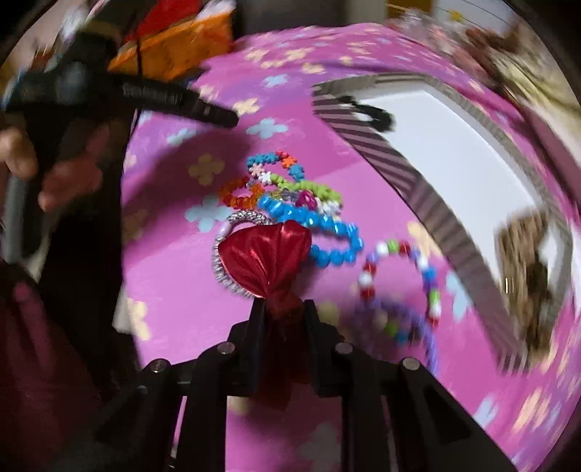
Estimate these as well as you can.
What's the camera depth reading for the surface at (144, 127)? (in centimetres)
Approx. 26.9 centimetres
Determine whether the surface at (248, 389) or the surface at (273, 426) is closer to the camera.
The surface at (248, 389)
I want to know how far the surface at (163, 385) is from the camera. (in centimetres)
Approx. 5.6 centimetres
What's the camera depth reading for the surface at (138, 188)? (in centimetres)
Approx. 20.8 centimetres
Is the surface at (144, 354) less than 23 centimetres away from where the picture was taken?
Yes
